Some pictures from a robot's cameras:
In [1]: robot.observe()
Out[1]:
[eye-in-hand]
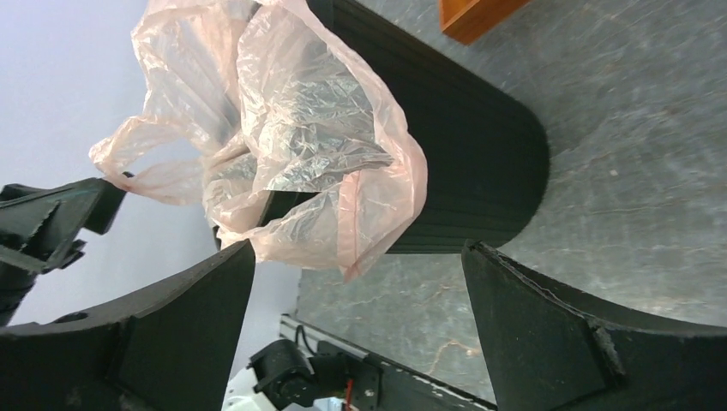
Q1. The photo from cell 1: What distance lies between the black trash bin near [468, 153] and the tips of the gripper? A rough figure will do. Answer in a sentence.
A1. The gap from the gripper tips to the black trash bin near [468, 153] is around 18 centimetres.

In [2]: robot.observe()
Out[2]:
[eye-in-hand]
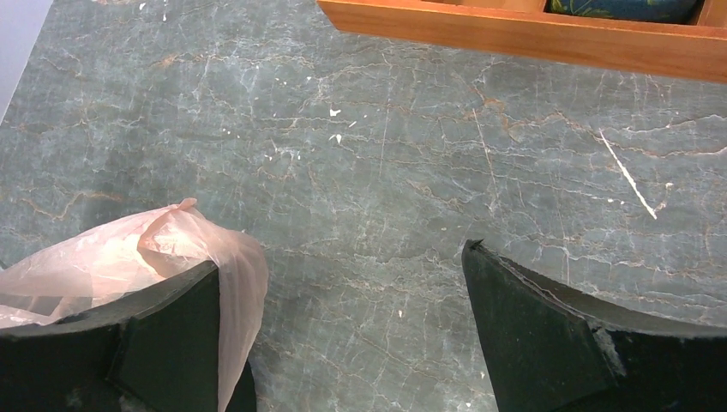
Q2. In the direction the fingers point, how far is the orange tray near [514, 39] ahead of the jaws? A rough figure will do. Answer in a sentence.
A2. For the fingertips to be even with the orange tray near [514, 39], the arm must advance 18 centimetres.

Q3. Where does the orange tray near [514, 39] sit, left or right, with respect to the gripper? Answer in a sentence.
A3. To bring the tool in line with the orange tray near [514, 39], nudge it right.

